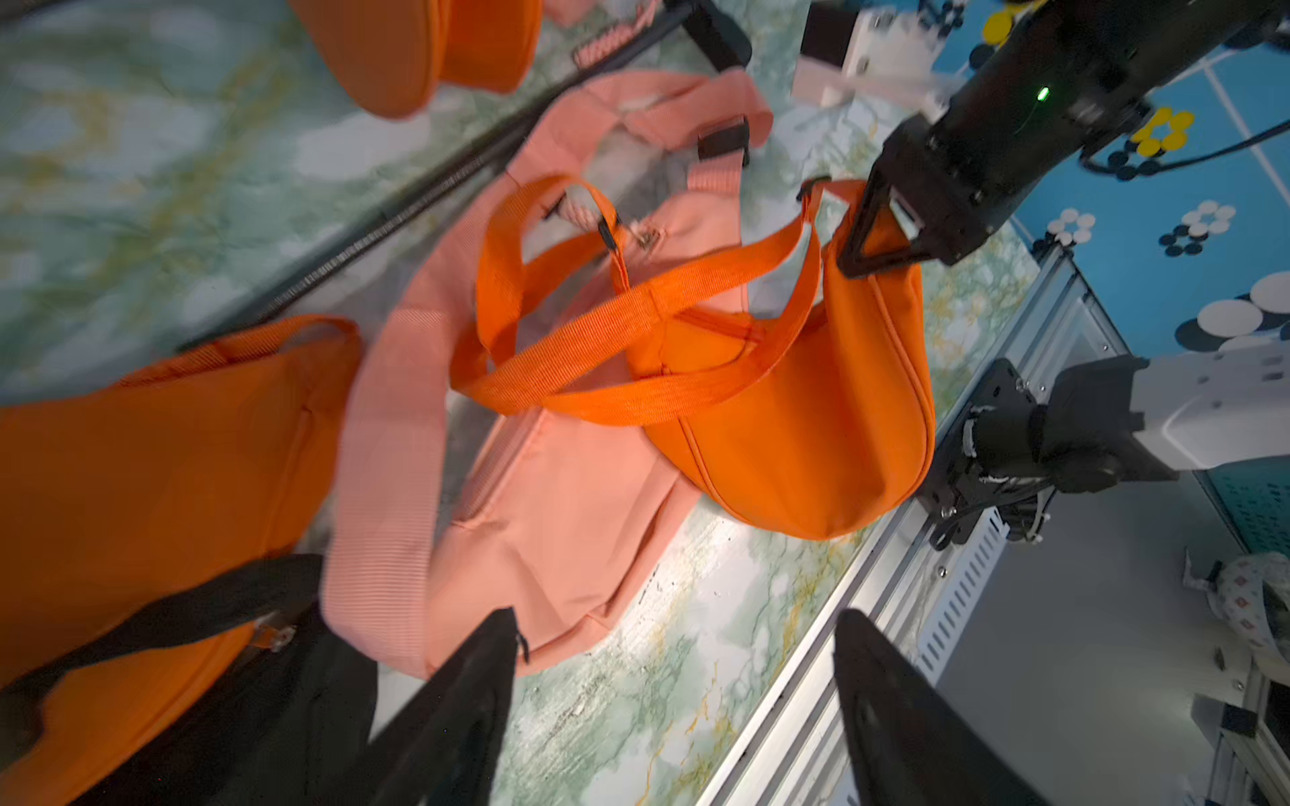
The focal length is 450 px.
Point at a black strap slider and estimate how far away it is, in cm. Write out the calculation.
Location: (732, 138)
Endpoints: (698, 141), (750, 141)
Size in the image = 750 - 698 = 52 px
True size ≈ 3.9 cm
Distance = focal length × true size / size in the image = 450 × 3.9 / 52 = 33.8 cm
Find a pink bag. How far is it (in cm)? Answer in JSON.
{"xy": [575, 505], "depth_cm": 28.1}
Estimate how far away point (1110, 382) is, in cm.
34.5
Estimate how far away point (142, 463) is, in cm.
20.1
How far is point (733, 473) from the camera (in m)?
0.33
